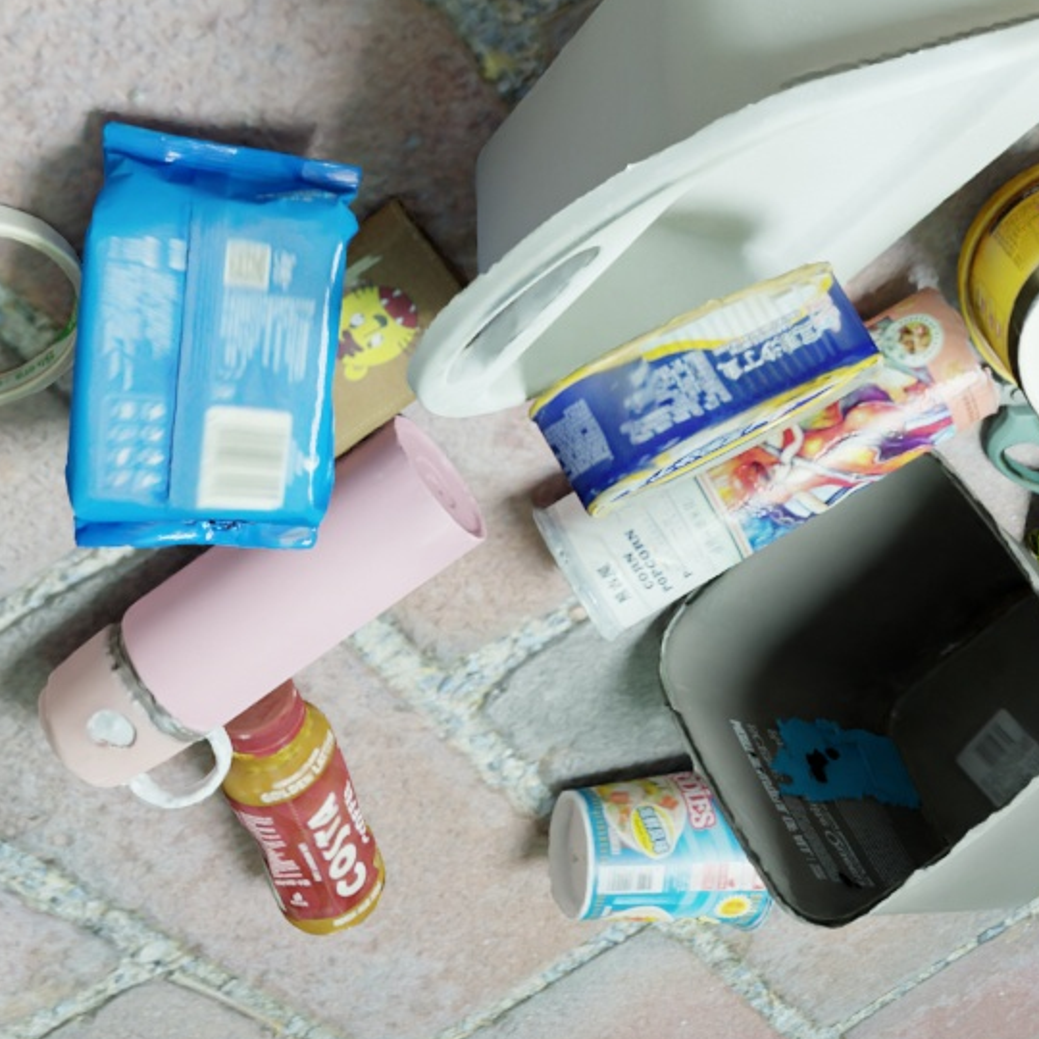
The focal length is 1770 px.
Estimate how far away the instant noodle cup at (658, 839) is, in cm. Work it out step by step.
Edge pixels: (551, 890), (768, 890)
Physical span parallel to the image plane ≈ 12.3 cm
Apparent span = 768 − 551 = 217 px
Depth = focal length × physical span ÷ apparent span = 1770 × 12.3 ÷ 217 = 100.3 cm
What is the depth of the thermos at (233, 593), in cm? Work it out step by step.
Edge pixels: (75, 774), (450, 461)
Physical span parallel to the image plane ≈ 20.9 cm
Apparent span = √((450 − 75)² + (774 − 461)²) = 488 px
Depth = focal length × physical span ÷ apparent span = 1770 × 20.9 ÷ 488 = 75.8 cm
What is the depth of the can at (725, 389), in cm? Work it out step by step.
Edge pixels: (555, 458), (855, 308)
Physical span parallel to the image plane ≈ 13.3 cm
Apparent span = √((855 − 555)² + (458 − 308)²) = 335 px
Depth = focal length × physical span ÷ apparent span = 1770 × 13.3 ÷ 335 = 70.3 cm
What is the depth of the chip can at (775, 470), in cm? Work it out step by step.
Edge pixels: (565, 579), (970, 343)
Physical span parallel to the image plane ≈ 21.9 cm
Apparent span = √((970 − 565)² + (579 − 343)²) = 469 px
Depth = focal length × physical span ÷ apparent span = 1770 × 21.9 ÷ 469 = 82.7 cm
